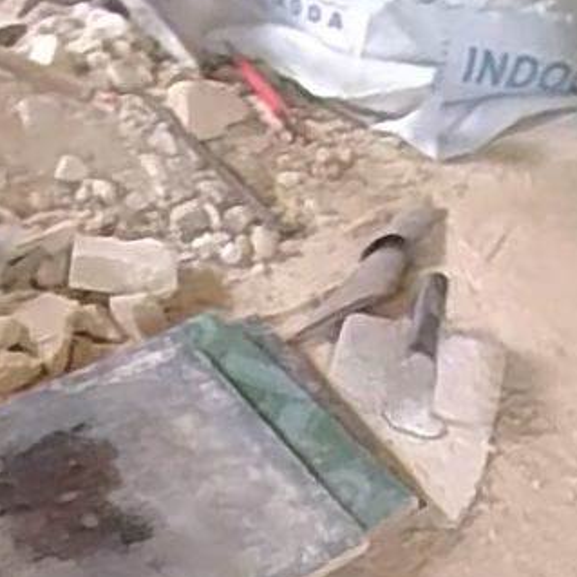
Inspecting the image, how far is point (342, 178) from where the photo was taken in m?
1.225

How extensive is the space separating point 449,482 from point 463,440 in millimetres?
50

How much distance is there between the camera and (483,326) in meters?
1.018

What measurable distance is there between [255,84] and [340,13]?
0.129m

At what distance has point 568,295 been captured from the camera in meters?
1.054

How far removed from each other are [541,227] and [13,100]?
0.538m

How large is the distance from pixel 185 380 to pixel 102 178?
31.6cm

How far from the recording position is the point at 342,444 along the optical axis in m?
0.847

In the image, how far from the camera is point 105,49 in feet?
4.180

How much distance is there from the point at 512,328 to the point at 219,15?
637mm

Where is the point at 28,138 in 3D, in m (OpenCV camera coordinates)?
(-0.251, -0.144, 1.098)

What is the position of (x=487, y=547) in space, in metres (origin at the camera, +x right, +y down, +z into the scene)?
(0.147, 0.191, 0.815)

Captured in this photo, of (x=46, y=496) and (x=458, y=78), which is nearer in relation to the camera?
(x=46, y=496)

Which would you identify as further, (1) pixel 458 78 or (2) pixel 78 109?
(1) pixel 458 78

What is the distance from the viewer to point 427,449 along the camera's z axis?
89.1cm

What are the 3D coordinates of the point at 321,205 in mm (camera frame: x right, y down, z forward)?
(35, -87, 1187)

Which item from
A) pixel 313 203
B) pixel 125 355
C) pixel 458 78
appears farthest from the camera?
pixel 458 78

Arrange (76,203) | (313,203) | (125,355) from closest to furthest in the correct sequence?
(125,355), (76,203), (313,203)

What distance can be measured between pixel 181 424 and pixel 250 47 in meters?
0.652

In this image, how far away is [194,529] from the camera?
2.503ft

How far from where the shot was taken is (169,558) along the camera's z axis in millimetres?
744

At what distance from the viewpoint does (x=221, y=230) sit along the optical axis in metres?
1.109

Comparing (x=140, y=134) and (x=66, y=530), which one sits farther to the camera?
(x=140, y=134)
